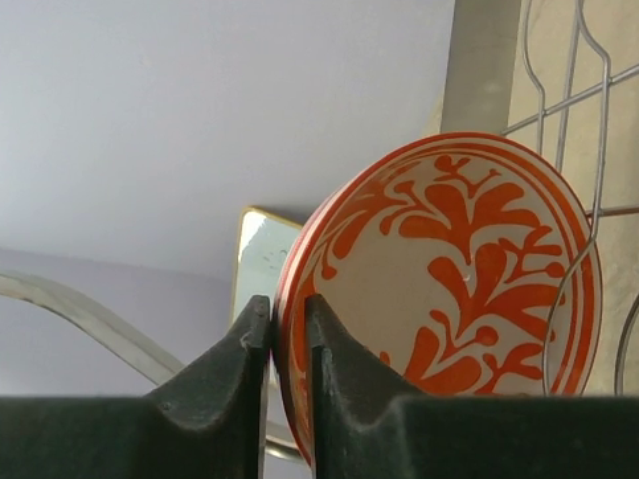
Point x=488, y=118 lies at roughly 0.232 m from the camera.
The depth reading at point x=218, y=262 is 0.908 m.
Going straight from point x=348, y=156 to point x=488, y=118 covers 0.411 m.
